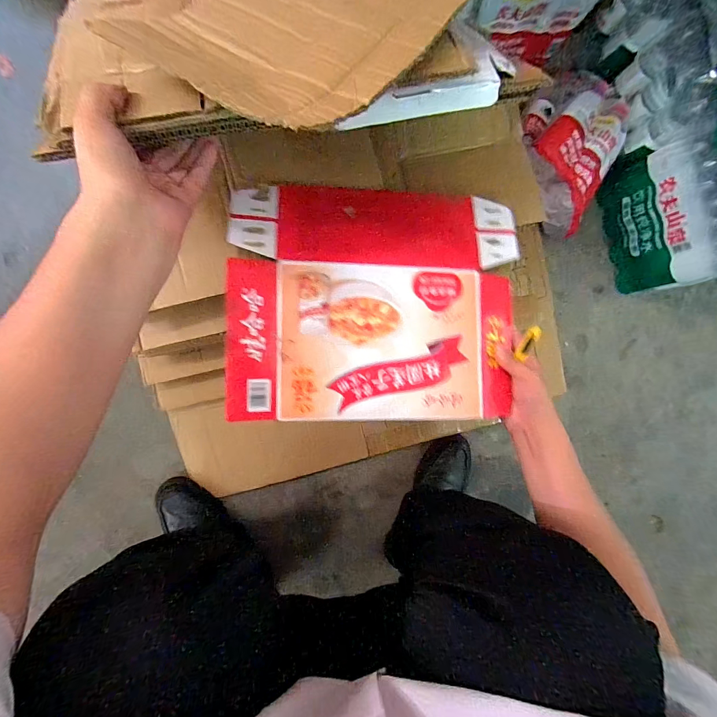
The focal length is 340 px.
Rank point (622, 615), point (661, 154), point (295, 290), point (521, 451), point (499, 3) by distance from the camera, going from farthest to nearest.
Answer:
point (661, 154), point (499, 3), point (521, 451), point (295, 290), point (622, 615)

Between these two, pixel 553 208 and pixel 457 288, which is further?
pixel 553 208

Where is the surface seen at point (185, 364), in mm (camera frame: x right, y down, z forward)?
(-312, 11, 603)

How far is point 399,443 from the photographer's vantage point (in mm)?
697

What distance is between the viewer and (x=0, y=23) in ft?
1.957

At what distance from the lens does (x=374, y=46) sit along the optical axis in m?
0.300

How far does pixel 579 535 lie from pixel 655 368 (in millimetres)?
607

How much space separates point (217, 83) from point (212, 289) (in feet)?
0.880

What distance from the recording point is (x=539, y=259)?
721 mm

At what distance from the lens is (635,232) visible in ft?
2.270

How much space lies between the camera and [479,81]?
35.6 centimetres

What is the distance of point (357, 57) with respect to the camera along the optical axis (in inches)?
11.68

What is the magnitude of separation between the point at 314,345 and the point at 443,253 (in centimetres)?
22.7

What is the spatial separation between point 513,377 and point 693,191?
495 mm

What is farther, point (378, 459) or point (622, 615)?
point (378, 459)

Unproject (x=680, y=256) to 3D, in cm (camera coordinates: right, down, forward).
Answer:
(60.7, -19.2, 63.0)

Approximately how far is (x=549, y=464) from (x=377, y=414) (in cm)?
24.5

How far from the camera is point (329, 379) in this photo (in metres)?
0.436

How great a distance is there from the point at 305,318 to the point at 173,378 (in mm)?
328

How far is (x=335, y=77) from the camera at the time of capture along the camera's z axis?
28.7 centimetres

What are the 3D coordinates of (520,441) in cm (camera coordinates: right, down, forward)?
(23.4, 11.9, 48.3)

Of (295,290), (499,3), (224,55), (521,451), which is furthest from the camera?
(499,3)
